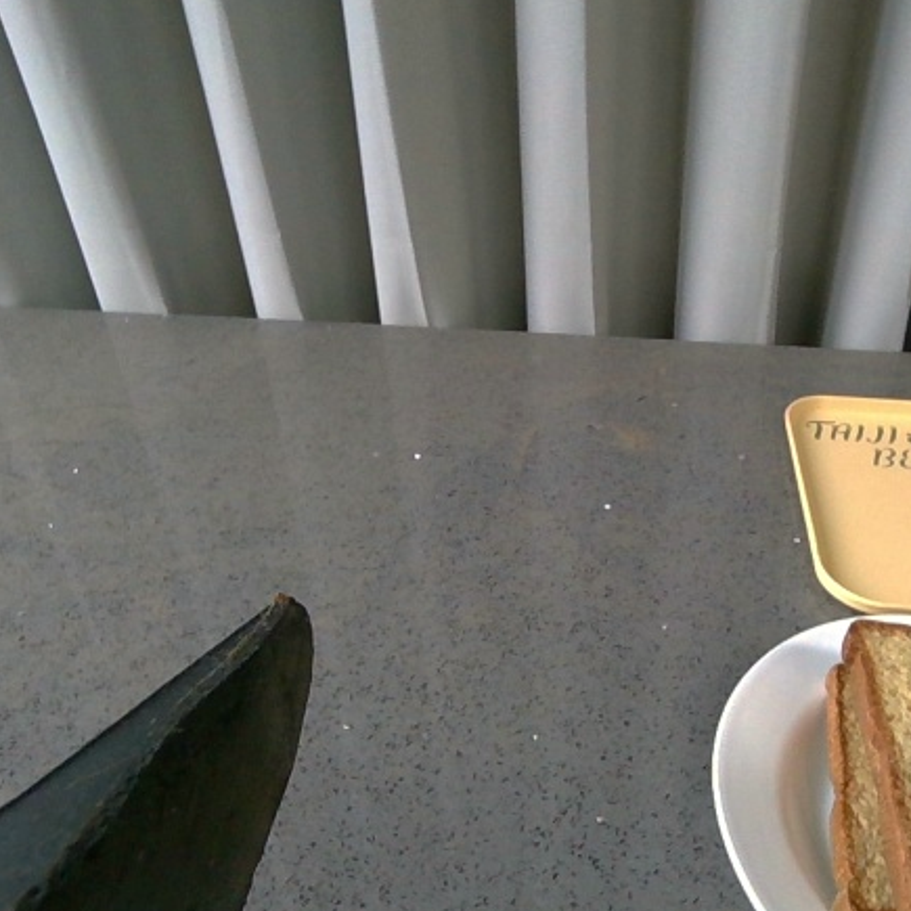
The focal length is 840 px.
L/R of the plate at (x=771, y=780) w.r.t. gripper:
right
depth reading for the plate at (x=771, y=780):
33 cm
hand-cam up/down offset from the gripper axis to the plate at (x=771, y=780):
21 cm down
